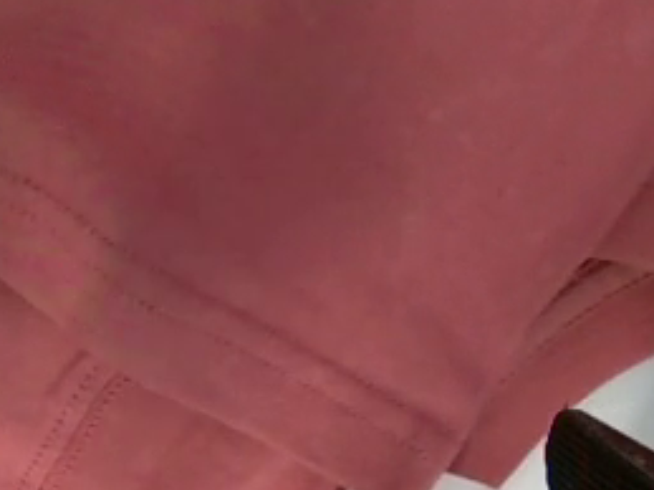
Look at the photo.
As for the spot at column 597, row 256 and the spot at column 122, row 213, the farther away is the spot at column 597, row 256.
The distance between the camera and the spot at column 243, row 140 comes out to 0.184 m.
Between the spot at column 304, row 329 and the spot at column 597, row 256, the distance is 0.064 m.
